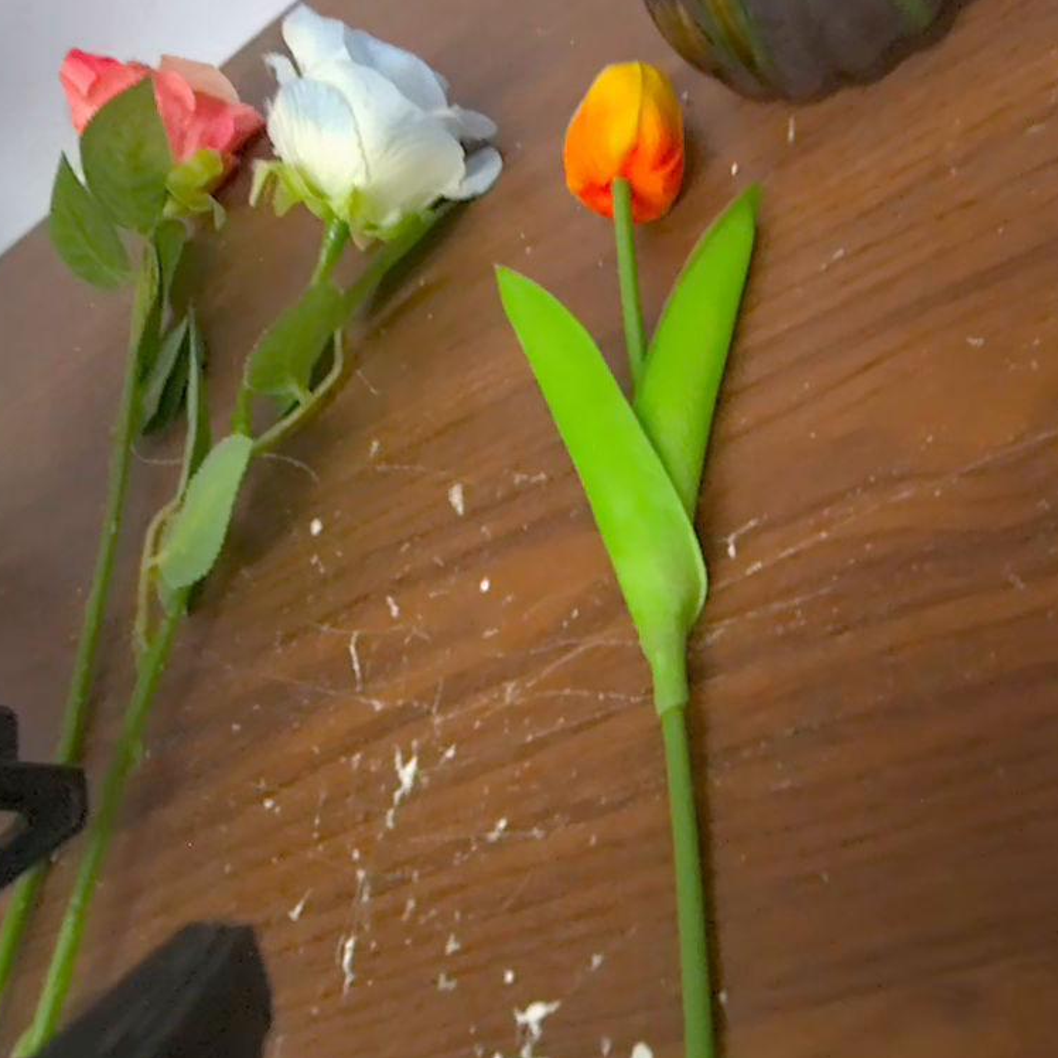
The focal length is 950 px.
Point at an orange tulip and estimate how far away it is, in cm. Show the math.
Position in the image: (630, 118)
Opposite edges: (565, 142), (683, 142)
Size in pixels = 683 − 565 = 118 px
Real size ≈ 3.3 cm
Depth = focal length × real size / size in pixels = 950 × 3.3 / 118 = 26.6 cm
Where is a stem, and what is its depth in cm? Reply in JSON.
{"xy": [620, 205], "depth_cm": 25.8}
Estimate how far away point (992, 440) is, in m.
0.19
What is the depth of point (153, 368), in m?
0.40
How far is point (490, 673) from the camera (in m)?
0.23
